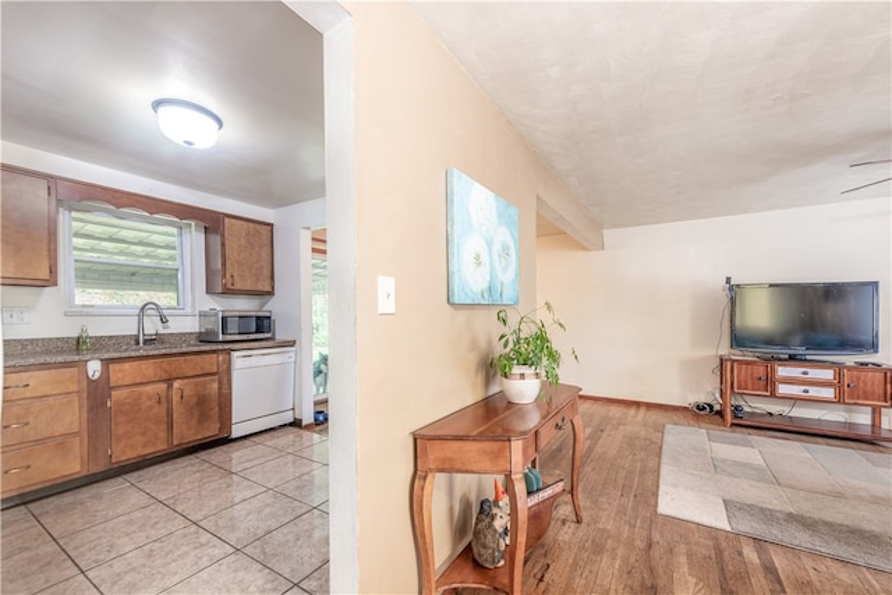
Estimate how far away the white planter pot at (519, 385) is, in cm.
183.8
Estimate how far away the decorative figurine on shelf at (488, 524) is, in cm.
164.9
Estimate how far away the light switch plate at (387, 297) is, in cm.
131.3
